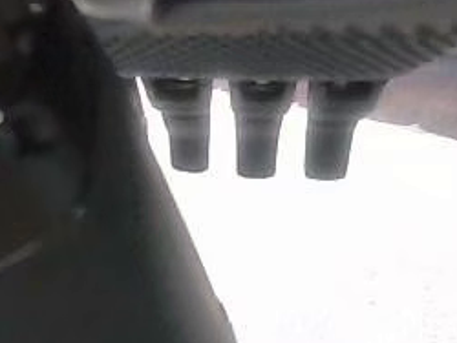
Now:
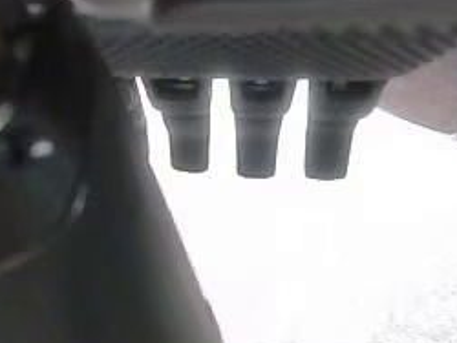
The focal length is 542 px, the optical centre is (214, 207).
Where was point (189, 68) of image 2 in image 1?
on the gripper
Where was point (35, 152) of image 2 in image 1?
moved
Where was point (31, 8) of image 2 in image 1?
on the gripper
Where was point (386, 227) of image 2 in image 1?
out of view
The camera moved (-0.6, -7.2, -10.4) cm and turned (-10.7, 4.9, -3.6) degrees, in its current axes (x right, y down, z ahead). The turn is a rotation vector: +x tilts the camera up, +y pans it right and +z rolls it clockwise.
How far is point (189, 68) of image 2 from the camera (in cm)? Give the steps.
Match in image 1: it moves with the camera, so can't triangulate
Depth by eye ≈ 8.2 cm
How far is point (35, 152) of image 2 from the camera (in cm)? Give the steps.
Match in image 1: it moved, so can't triangulate
Depth by eye ≈ 5.5 cm
